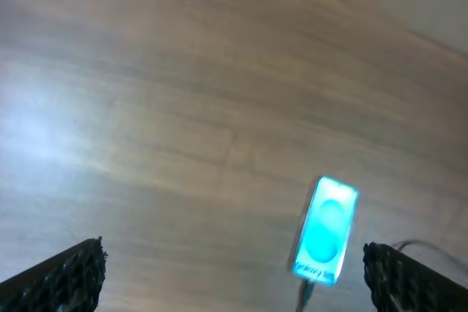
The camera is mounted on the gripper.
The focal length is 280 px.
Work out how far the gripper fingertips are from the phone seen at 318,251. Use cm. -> 34.8 centimeters.
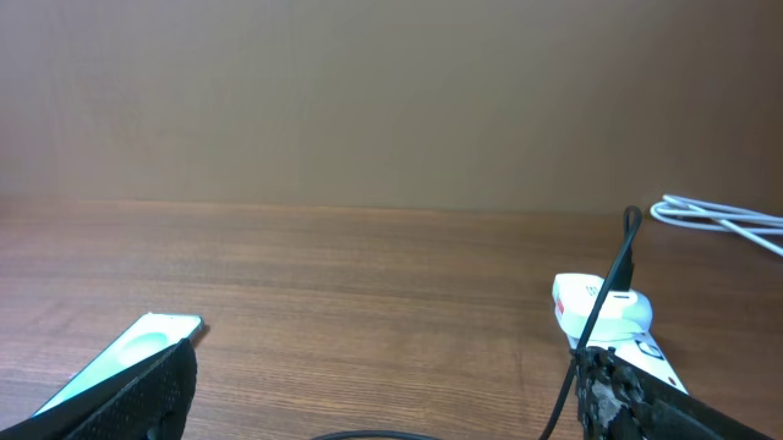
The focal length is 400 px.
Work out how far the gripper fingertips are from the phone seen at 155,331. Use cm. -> 36.0 centimeters.
